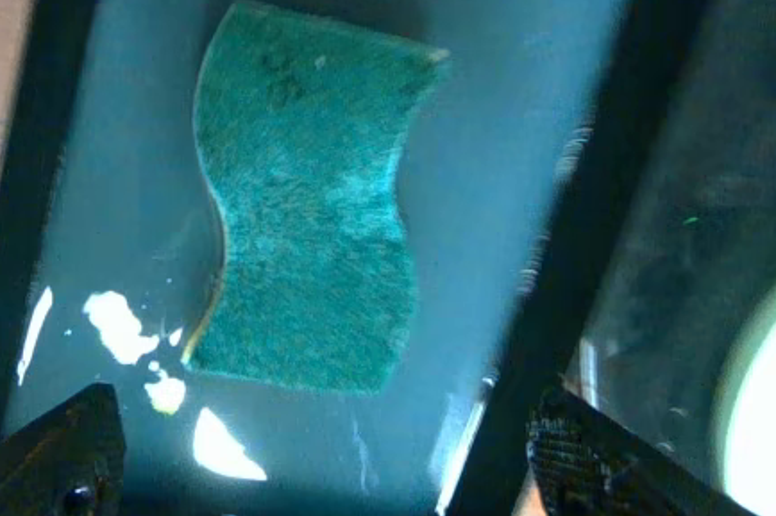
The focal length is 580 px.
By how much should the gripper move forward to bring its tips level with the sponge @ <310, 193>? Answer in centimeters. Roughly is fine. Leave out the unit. 10
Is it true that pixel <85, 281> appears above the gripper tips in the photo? yes
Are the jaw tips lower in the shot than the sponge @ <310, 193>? yes
